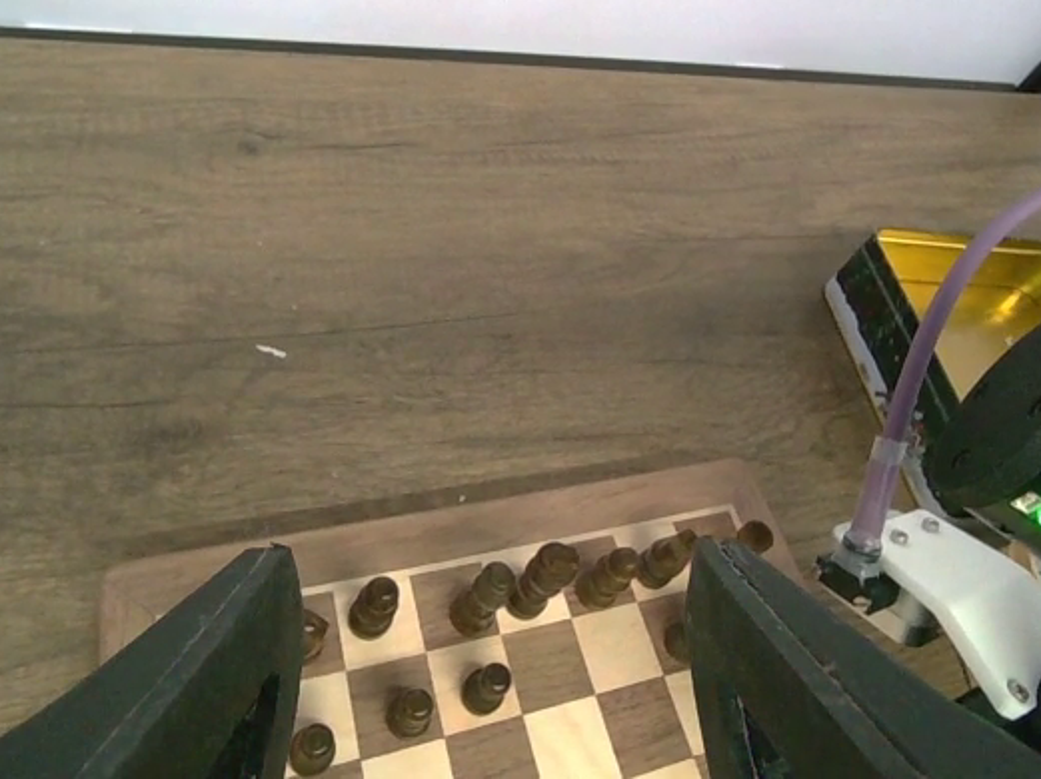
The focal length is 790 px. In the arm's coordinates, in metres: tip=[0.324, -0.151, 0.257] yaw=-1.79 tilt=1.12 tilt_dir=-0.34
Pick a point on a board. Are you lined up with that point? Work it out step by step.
Board: at (600, 704)
Where the gripper would land if it went straight down: below the image
Error right in the image ~ 0.093 m
Error up in the image ~ 0.036 m
Image right, in the arm's axes = (cos(yaw), sin(yaw)) = (cos(-1.79), sin(-1.79)) = (-0.217, -0.976)
Image up, in the arm's axes = (-sin(yaw), cos(yaw)) = (0.976, -0.217)
Move = error right * image right + error up * image up = 0.093 * (-0.217, -0.976) + 0.036 * (0.976, -0.217) = (0.015, -0.099) m
Target = tip + move = (0.324, -0.151) + (0.015, -0.099) = (0.339, -0.250) m
Distance to move = sqrt(0.015**2 + (-0.099)**2) = 0.100 m
Lined up (within 0.02 m)? 0.100 >= 0.02, so no
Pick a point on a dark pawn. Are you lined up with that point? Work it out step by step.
Dark pawn: at (472, 614)
Where the gripper would land if it went straight down: below the image
Error right in the image ~ 0.039 m
Error up in the image ~ 0.062 m
Image right, in the arm's axes = (cos(yaw), sin(yaw)) = (cos(-1.79), sin(-1.79)) = (-0.217, -0.976)
Image up, in the arm's axes = (-sin(yaw), cos(yaw)) = (0.976, -0.217)
Move = error right * image right + error up * image up = 0.039 * (-0.217, -0.976) + 0.062 * (0.976, -0.217) = (0.052, -0.052) m
Target = tip + move = (0.324, -0.151) + (0.052, -0.052) = (0.376, -0.203) m
Distance to move = sqrt(0.052**2 + (-0.052)**2) = 0.074 m
Lined up (within 0.02 m)? 0.074 >= 0.02, so no
